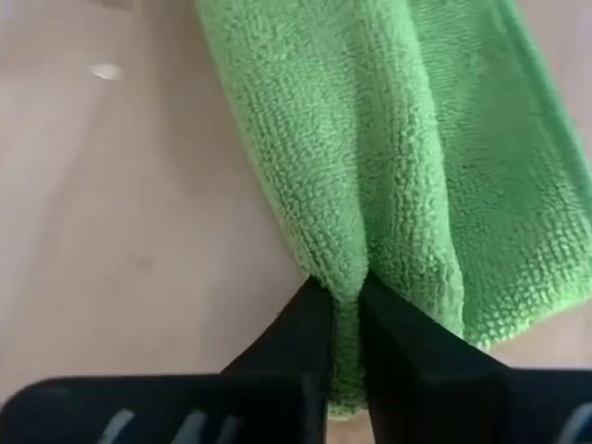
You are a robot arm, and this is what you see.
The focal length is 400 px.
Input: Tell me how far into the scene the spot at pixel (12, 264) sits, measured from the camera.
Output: 104 mm
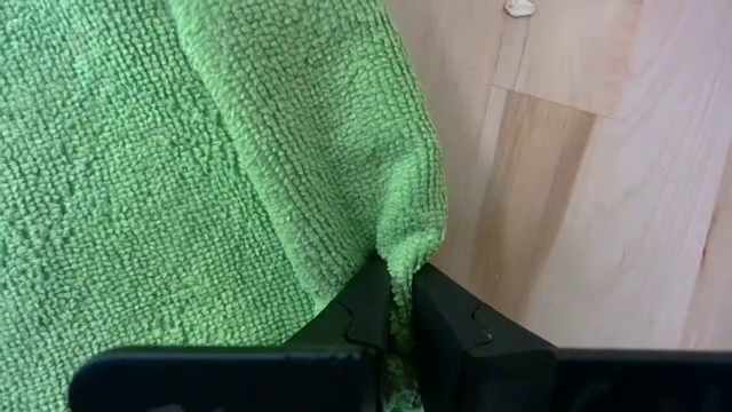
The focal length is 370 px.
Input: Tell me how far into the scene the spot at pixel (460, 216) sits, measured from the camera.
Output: 108 mm
